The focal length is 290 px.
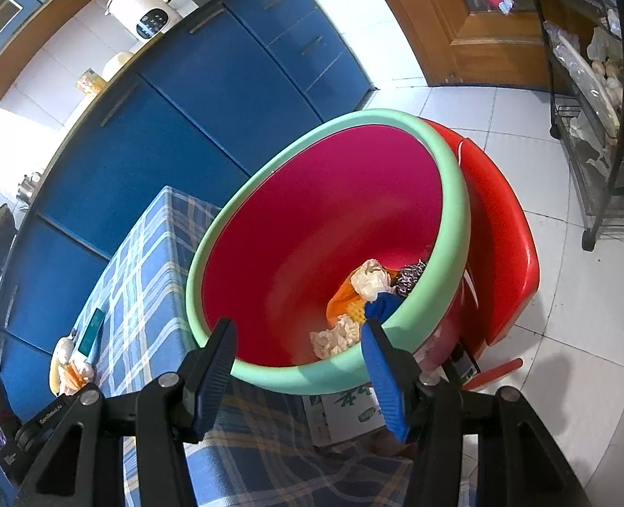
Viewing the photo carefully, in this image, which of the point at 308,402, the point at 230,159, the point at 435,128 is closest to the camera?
the point at 435,128

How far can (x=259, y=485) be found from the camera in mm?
134

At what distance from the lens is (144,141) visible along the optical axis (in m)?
0.64

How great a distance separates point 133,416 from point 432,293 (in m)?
0.14

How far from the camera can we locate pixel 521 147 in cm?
66.0

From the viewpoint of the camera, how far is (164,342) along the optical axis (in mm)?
211

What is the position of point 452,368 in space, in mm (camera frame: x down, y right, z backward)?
(147, 181, -312)

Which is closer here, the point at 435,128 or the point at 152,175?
the point at 435,128

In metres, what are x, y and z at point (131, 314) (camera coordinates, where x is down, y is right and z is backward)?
(0.072, -0.210, -0.279)

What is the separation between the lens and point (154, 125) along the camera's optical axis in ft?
2.12

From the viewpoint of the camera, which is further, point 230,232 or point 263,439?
point 230,232

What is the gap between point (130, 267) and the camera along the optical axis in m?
0.34

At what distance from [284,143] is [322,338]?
805 mm

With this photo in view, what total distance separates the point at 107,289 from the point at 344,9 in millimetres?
1253

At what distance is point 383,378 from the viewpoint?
8.5 cm

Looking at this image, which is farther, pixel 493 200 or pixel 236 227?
pixel 236 227

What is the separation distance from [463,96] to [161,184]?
1129mm

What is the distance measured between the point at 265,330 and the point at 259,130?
781 millimetres

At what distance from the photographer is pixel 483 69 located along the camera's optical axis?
30.00 inches

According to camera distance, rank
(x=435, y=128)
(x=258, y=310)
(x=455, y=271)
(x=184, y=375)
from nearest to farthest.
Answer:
(x=184, y=375), (x=455, y=271), (x=435, y=128), (x=258, y=310)

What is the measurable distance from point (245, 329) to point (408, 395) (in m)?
0.22

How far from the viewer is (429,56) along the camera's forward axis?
855mm

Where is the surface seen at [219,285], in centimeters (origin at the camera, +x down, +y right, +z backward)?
(3.2, -9.2, -27.1)
